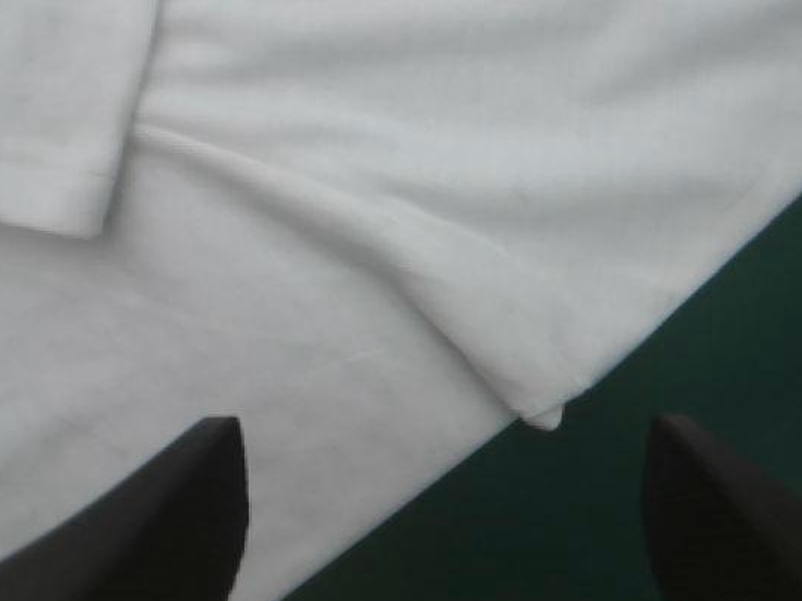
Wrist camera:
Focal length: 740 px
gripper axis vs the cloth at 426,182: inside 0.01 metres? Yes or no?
no
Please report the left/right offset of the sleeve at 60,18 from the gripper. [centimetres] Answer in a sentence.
The off-center distance of the sleeve at 60,18 from the gripper centerline is 9.2 centimetres left.
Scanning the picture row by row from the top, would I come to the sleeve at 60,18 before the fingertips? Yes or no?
Yes.
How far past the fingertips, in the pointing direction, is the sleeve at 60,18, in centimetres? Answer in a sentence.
To be level with the sleeve at 60,18, the gripper must still advance 8.8 centimetres.
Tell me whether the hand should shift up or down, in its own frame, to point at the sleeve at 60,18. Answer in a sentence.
In the gripper's own frame, pointing straight at the sleeve at 60,18 requires the gripper to move up.
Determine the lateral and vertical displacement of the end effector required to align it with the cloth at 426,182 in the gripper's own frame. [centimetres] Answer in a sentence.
To center the cloth at 426,182 on the tool axis, the gripper moves 0.5 centimetres left and 2.6 centimetres up.
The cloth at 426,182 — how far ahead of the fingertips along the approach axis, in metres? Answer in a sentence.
For the fingertips to be even with the cloth at 426,182, the arm must advance 0.086 metres.
